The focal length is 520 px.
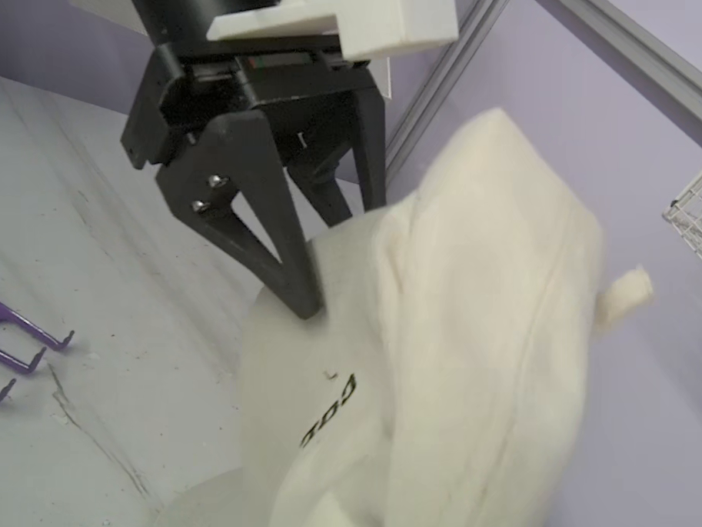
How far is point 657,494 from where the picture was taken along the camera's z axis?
46.1 cm

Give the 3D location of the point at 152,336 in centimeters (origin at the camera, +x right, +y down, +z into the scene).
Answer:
(-16.7, 5.9, 46.4)

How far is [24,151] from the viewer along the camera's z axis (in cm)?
54.3

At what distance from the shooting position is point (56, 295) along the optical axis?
17.68 inches

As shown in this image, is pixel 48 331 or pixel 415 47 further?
pixel 48 331

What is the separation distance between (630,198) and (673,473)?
0.260 meters

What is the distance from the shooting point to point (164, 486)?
0.381m

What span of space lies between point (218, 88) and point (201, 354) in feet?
1.038

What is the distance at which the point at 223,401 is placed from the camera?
17.83 inches

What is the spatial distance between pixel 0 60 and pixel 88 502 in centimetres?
50.4

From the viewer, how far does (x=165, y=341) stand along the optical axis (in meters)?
0.466

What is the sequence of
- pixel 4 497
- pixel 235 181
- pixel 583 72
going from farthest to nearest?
pixel 583 72, pixel 4 497, pixel 235 181

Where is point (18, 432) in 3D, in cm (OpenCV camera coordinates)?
(-21.5, 10.4, 36.3)

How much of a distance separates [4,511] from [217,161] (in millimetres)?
266

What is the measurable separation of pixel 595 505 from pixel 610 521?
0.064 ft

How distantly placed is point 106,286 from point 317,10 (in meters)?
0.379

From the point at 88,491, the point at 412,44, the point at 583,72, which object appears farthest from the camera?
the point at 583,72

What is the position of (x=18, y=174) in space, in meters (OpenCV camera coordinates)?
(-0.305, -0.076, 0.520)

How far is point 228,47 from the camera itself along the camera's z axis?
0.202 meters

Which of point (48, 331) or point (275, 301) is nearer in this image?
point (275, 301)

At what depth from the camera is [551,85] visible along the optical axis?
64.0 cm

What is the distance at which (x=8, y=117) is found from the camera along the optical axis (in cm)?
56.8

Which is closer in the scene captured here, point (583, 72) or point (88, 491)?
point (88, 491)
